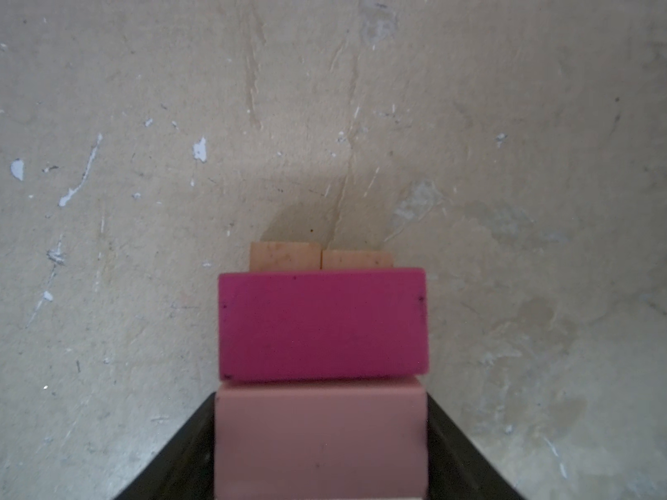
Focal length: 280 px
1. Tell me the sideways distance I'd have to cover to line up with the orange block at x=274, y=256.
In the left-right direction, the orange block at x=274, y=256 is displaced from the claw by 1.3 cm left.
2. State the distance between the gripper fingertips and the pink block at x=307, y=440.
The gap from the gripper tips to the pink block at x=307, y=440 is around 1.7 cm.
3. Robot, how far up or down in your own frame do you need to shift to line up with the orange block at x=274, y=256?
The vertical component of the orange block at x=274, y=256's offset from the gripper axis, in the wrist image, is 4.2 cm up.
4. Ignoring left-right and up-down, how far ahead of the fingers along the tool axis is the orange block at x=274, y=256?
Projected onto the approach axis, the distance from the fingertips to the orange block at x=274, y=256 comes to 2.3 cm.
